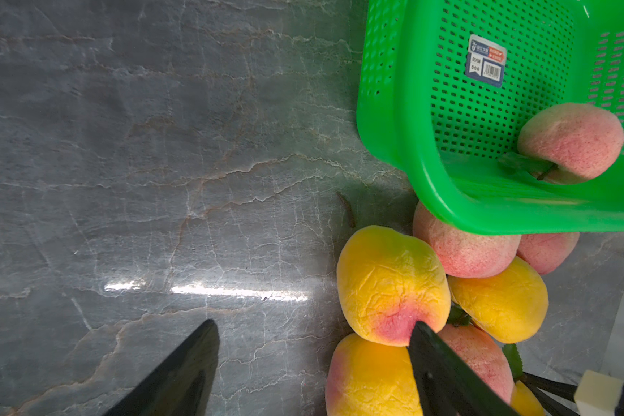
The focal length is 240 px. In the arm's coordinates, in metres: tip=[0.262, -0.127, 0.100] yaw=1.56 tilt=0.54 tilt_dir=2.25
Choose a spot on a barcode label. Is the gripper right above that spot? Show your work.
Barcode label: pixel (486, 61)
Going straight down, the gripper lands at: (257, 254)
Error right in the picture ≈ 0.221 m
Error up in the picture ≈ 0.151 m
Picture right, in the arm's axes = (cos(yaw), sin(yaw)) = (cos(1.56), sin(1.56)) = (0.011, 1.000)
Picture up, in the arm's axes = (-sin(yaw), cos(yaw)) = (-1.000, 0.011)
Move = error right * picture right + error up * picture up = 0.221 * (0.011, 1.000) + 0.151 * (-1.000, 0.011) = (-0.149, 0.223) m
Target = tip + move = (0.262, -0.127) + (-0.149, 0.223) = (0.113, 0.096) m
Length of the move = sqrt((-0.149)^2 + 0.223^2) = 0.268 m
Lined up (within 0.02 m)? 0.268 >= 0.02, so no
